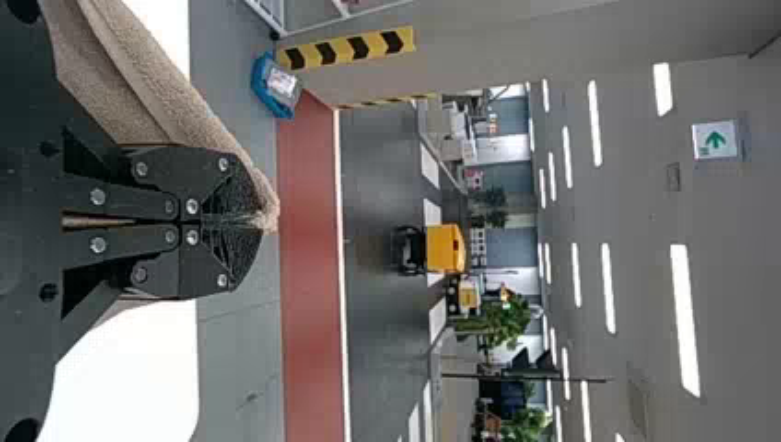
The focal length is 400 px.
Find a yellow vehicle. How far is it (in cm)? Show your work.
Location: (431, 247)
Edge pixels: (431, 227), (431, 271)
Size in pixels = 271 - 227 = 44 px
Real size ~ 51.2 cm
Distance = focal length * real size / size in pixels = 400 * 51.2 / 44 = 465.5 cm
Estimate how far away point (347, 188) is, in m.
3.289
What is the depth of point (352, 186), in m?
3.421
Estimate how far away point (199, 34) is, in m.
1.674
